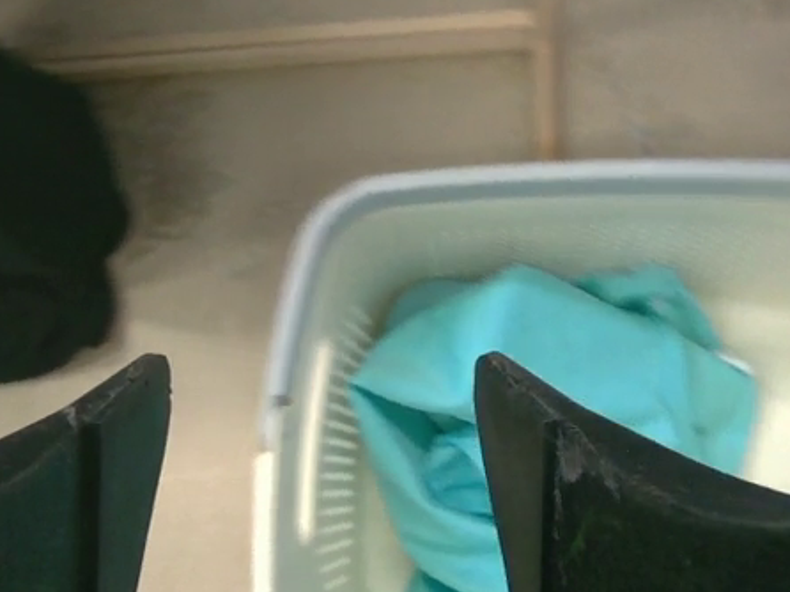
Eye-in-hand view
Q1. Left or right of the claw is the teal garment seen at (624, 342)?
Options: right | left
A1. right

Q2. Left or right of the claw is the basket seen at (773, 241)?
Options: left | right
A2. right

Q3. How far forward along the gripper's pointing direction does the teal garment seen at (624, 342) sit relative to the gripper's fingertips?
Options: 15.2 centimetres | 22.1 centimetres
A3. 15.2 centimetres

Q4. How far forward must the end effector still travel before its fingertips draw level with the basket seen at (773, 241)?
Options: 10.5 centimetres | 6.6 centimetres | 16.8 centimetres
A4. 16.8 centimetres

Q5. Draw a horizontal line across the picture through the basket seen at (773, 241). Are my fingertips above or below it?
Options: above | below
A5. below

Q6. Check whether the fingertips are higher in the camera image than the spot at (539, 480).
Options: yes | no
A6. yes

